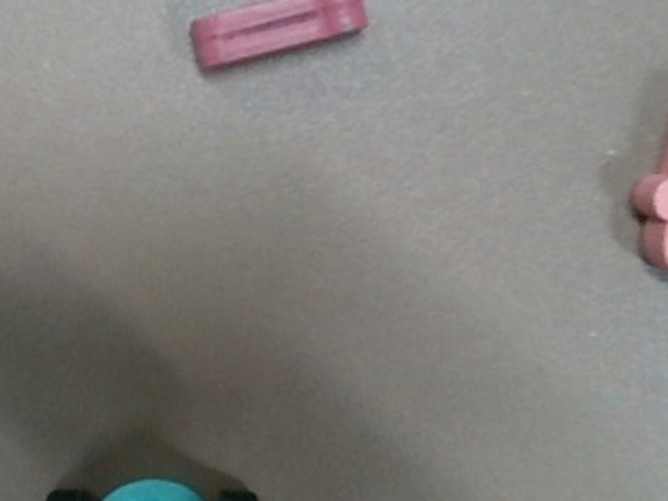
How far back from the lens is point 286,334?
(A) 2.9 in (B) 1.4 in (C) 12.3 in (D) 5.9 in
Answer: D
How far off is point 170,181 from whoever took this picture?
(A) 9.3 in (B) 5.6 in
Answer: B
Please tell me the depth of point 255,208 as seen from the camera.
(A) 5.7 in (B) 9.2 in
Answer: A
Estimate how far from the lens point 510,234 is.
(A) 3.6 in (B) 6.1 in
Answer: B
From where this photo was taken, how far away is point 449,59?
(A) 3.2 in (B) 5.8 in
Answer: B
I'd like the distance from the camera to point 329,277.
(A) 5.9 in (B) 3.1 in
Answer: A
